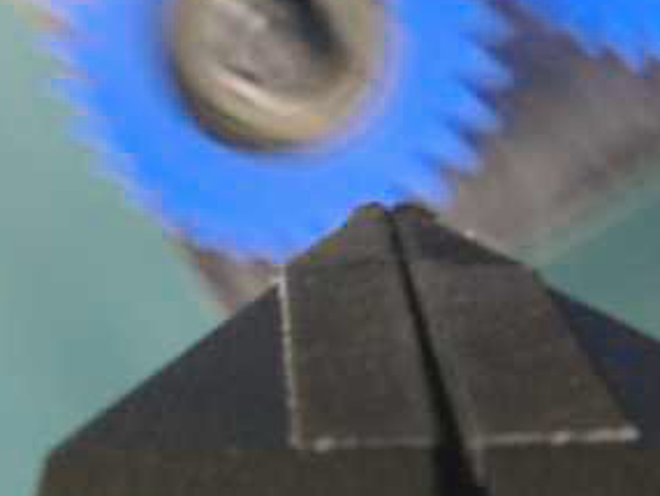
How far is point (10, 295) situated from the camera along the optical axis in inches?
11.67

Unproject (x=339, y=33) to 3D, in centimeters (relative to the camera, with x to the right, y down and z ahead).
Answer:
(0.1, -2.9, 20.6)

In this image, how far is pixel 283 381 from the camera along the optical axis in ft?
0.346

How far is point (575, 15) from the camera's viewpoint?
0.691ft

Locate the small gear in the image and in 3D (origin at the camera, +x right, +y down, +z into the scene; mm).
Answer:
(276,28), at (-7, -30, 207)

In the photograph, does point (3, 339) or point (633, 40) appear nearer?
point (633, 40)

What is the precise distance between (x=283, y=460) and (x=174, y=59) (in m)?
0.128

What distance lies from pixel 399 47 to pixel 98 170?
0.328ft

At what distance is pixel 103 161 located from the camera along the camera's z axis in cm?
28.8

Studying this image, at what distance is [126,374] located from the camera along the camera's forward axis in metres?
0.294

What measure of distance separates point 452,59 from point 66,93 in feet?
0.349

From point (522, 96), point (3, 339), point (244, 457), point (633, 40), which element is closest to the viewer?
point (244, 457)

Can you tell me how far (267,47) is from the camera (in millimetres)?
208

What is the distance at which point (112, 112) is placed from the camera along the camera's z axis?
217 mm

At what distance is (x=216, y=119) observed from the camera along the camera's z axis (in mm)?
213

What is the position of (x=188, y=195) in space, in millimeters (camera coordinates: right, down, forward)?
(-20, -8, 216)

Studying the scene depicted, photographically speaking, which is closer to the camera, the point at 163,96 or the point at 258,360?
the point at 258,360

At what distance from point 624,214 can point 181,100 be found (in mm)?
94
